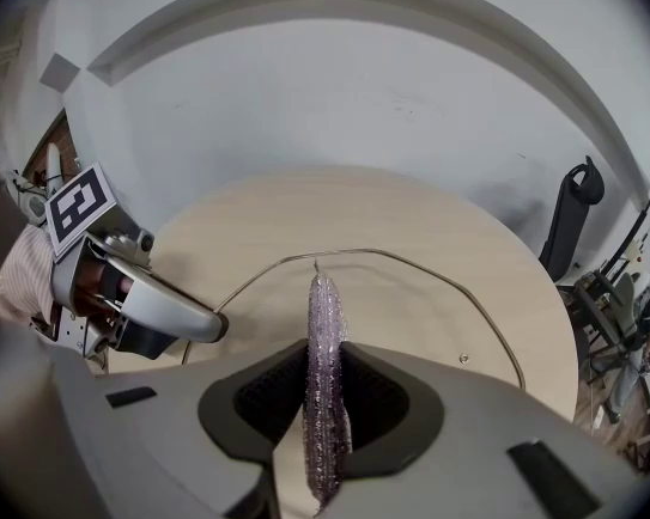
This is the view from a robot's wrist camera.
straight-line distance the surface at (x=249, y=385) to the surface at (x=175, y=250) ... 356 mm.
the surface at (x=382, y=244) depth value ... 337 mm.
spatial distance the surface at (x=382, y=244) to the surface at (x=279, y=201) ... 274 mm.
